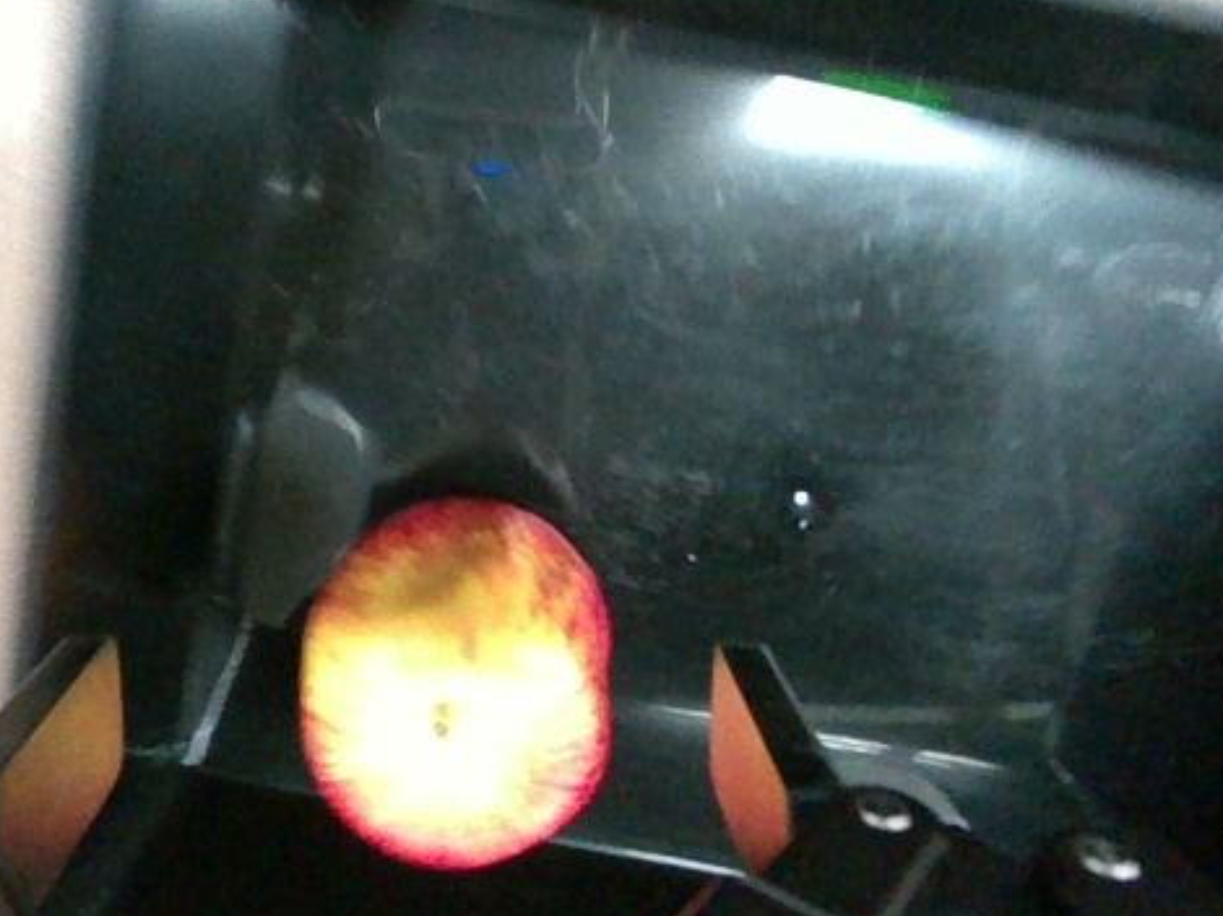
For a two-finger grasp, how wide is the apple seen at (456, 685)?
0.065 metres
